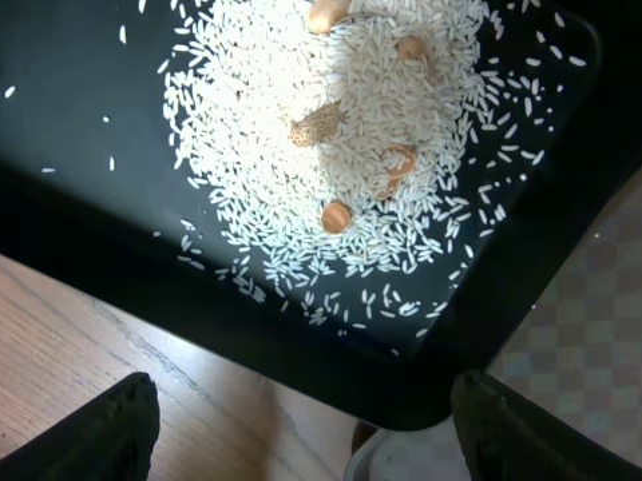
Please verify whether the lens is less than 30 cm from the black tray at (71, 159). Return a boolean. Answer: True
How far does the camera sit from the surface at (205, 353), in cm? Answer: 22.4
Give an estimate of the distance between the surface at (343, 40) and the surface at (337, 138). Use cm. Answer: 3.8
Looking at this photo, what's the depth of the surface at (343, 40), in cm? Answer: 17.0
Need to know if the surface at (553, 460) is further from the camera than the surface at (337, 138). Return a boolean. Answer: False
